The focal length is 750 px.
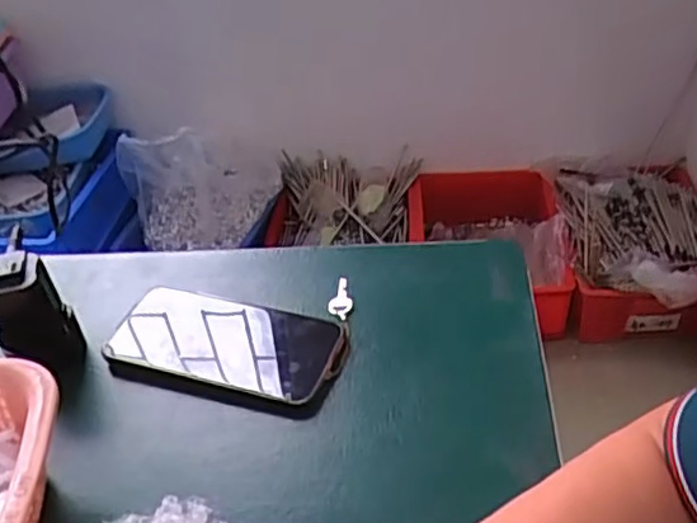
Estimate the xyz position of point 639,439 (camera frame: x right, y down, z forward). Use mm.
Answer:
(151, 93, 386)

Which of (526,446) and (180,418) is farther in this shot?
(180,418)

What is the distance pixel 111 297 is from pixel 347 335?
19.6cm

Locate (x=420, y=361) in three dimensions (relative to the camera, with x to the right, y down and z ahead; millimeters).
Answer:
(50, 68, 516)

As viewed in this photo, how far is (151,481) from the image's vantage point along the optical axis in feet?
1.521

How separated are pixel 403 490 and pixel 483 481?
4.8 cm

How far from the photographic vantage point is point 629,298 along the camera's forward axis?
1.405m

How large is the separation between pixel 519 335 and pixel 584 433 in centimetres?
97.4

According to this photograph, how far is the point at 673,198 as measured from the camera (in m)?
1.533

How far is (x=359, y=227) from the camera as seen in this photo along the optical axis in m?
1.595

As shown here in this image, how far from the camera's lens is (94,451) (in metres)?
0.499

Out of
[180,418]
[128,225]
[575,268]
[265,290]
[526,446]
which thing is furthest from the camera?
[128,225]

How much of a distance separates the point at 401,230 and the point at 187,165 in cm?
47.5

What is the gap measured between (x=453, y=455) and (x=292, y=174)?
1212mm

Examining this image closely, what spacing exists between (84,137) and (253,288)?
1072mm

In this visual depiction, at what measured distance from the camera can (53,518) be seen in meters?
0.457

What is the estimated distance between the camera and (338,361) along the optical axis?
0.520 meters

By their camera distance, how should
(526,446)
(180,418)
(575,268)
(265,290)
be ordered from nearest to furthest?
(526,446) < (180,418) < (265,290) < (575,268)

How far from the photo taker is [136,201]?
151.9 centimetres

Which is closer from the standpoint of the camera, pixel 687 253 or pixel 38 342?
pixel 38 342

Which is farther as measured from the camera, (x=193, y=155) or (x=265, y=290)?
(x=193, y=155)

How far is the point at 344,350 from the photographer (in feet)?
1.731

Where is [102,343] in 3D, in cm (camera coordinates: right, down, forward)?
(-18.0, 6.0, 56.0)
